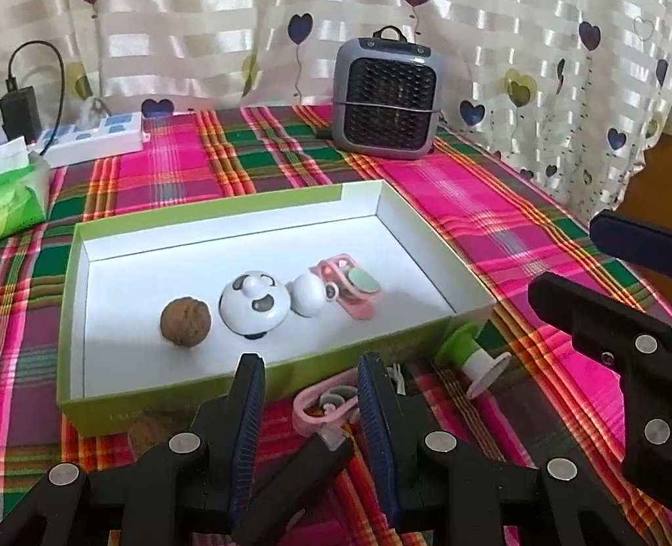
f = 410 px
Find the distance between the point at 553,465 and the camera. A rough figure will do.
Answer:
Around 3 inches.
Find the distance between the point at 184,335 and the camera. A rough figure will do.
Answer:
Around 8 inches.
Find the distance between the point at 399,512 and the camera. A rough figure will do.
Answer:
Around 3 inches.
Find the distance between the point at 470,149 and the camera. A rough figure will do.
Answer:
Around 20 inches.
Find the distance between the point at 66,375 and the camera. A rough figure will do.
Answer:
Around 6 inches.
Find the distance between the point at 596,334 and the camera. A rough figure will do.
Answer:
Around 4 inches.
